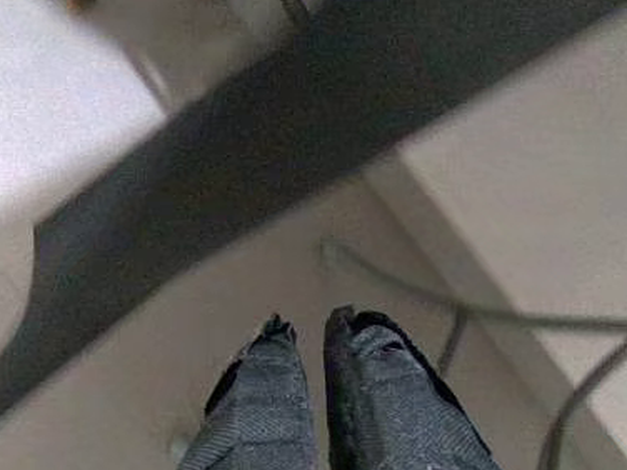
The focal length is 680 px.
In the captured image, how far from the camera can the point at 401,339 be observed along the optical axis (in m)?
0.090

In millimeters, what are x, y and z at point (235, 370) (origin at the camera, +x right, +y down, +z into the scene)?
(-9, 17, 82)

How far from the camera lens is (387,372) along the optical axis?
0.077 metres

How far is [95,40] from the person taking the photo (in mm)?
859

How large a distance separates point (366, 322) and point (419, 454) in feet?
0.085

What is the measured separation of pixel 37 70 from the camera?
77.0 cm

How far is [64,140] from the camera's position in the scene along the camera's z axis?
2.488 ft

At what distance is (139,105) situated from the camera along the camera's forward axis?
86.6cm

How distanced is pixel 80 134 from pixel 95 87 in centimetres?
7.7

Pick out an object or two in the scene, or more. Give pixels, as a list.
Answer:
- dark slanted board (305, 124)

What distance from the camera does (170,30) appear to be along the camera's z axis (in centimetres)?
97.5

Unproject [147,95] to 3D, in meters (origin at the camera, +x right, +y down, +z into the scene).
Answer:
(-0.219, -0.184, 0.886)

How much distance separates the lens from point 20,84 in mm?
748
